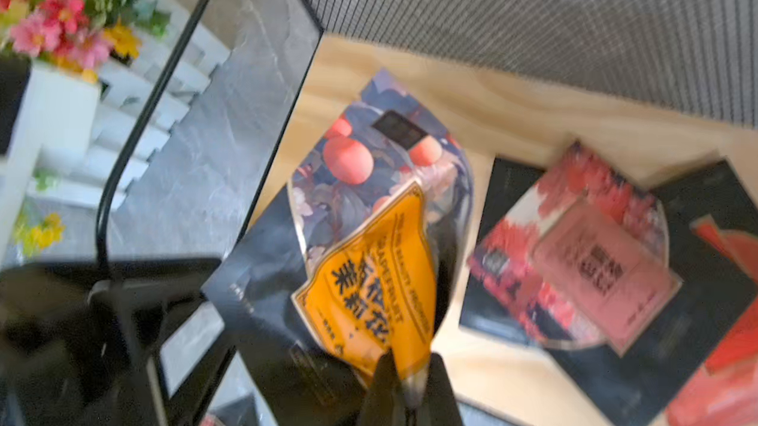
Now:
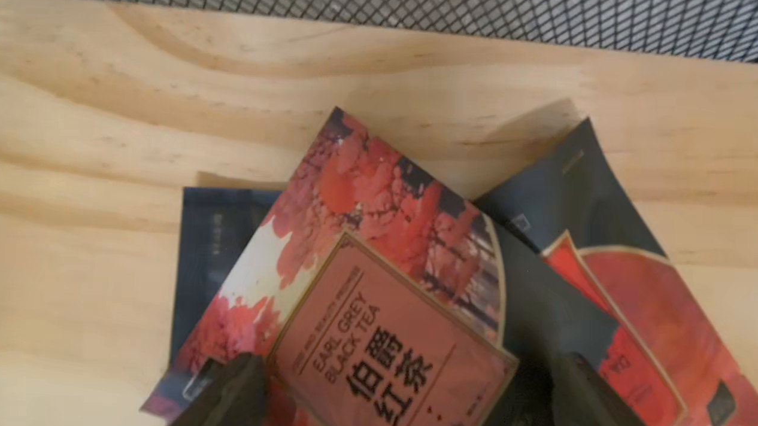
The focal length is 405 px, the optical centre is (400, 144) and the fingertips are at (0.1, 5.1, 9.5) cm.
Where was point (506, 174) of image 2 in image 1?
[670, 179]
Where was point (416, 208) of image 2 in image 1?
[618, 192]
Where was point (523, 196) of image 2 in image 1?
[679, 191]
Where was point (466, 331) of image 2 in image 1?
[646, 256]
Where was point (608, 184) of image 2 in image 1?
[743, 201]
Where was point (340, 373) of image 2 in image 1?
[574, 263]
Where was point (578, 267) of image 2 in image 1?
[717, 238]
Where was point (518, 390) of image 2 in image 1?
[683, 299]
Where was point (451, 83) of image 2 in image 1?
[643, 130]
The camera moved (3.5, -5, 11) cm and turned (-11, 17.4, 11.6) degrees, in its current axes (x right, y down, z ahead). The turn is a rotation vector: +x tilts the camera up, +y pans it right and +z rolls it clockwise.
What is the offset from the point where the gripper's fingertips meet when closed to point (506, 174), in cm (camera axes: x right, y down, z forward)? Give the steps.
In image 1: (670, 179)
Lens distortion: small
With the camera's turn undone = (670, 179) rotated by (11, -17.4, -11.6) degrees = (515, 65)
Disparity in y = 65 - 174 = -109 px
Pixels from centre = 65 - 144 = -79 px
Depth = (focal length * move down - pixels from centre * move ahead) / disparity = (405 * (-5) - (-79) * 11) / (-109) = (-2025 - (-869)) / (-109) = -1156 / (-109) = 10.6 cm
Right of the camera = (x - centre x) * depth / focal length = (506 - 400) * 10.6 / 405 = 2.8 cm
Down from the camera = (y - centre y) * depth / focal length = (174 - 144) * 10.6 / 405 = 0.8 cm
Offset = (right, down, depth) - fingertips = (2.8, 0.8, 10.6) - (0.1, 5.1, 9.5) = (2.7, -4.3, 1.1) cm
Between the fingers? no
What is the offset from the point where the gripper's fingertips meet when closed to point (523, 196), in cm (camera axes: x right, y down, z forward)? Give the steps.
In image 1: (679, 191)
Lens distortion: small
With the camera's turn undone = (679, 191) rotated by (11, -17.4, -11.6) degrees = (523, 74)
Disparity in y = 74 - 196 = -122 px
Pixels from centre = 74 - 144 = -70 px
Depth = (focal length * move down - pixels from centre * move ahead) / disparity = (405 * (-5) - (-70) * 11) / (-122) = (-2025 - (-770)) / (-122) = -1255 / (-122) = 10.3 cm
Right of the camera = (x - centre x) * depth / focal length = (523 - 400) * 10.3 / 405 = 3.1 cm
Down from the camera = (y - centre y) * depth / focal length = (196 - 144) * 10.3 / 405 = 1.3 cm
Offset = (right, down, depth) - fingertips = (3.1, 1.3, 10.3) - (0.1, 5.1, 9.5) = (3.0, -3.8, 0.8) cm
Between the fingers? no
